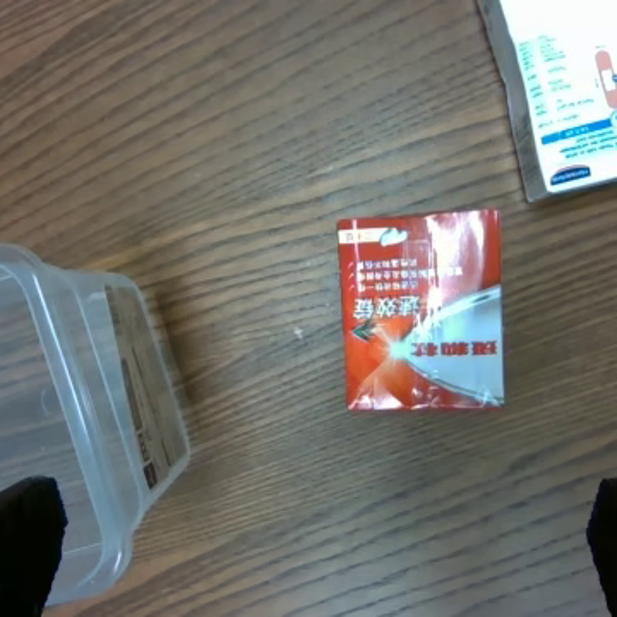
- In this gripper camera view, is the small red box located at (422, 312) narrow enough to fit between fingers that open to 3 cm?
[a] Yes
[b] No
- [b] No
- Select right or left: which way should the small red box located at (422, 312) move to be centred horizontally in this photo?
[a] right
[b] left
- [b] left
